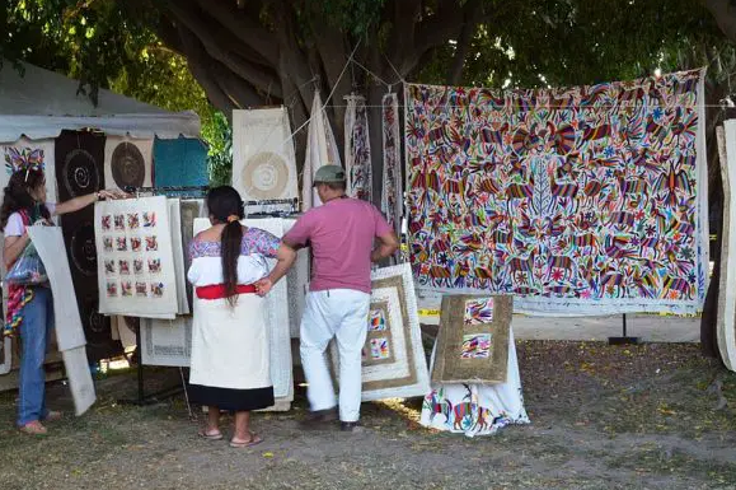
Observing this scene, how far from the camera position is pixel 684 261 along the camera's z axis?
7248 millimetres

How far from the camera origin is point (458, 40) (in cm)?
936

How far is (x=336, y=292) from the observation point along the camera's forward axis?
20.9ft

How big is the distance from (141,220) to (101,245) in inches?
17.7

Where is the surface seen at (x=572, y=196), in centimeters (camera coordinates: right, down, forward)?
(145, -34, 750)

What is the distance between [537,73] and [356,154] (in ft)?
12.3

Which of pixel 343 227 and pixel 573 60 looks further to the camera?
pixel 573 60

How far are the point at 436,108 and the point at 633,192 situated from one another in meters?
1.55

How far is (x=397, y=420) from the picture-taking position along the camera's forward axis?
682cm

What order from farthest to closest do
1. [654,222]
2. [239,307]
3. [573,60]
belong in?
[573,60] → [654,222] → [239,307]

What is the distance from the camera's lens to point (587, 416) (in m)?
6.88

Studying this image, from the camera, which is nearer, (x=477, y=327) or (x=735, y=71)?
(x=477, y=327)

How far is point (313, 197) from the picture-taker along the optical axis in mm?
8266

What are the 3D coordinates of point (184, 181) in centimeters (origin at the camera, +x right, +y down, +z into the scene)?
(-163, -57, 943)

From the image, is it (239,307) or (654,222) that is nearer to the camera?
(239,307)

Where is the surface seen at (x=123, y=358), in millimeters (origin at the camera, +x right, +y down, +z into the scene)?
(-1943, 901, 8398)

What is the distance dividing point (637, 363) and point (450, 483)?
12.9 feet

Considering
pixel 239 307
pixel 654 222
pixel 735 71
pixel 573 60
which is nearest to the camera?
pixel 239 307

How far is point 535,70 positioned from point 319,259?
18.4ft

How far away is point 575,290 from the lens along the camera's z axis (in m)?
7.54

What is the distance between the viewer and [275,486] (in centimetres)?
534

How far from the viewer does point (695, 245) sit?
721cm

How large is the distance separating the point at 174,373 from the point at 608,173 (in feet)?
12.6
